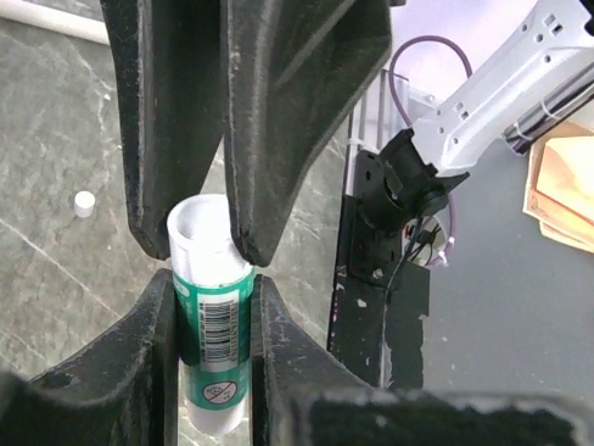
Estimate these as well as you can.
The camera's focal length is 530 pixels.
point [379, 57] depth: 143 millimetres.
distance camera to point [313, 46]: 121 millimetres.
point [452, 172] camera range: 563 millimetres.
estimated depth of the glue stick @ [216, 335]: 97 millimetres.
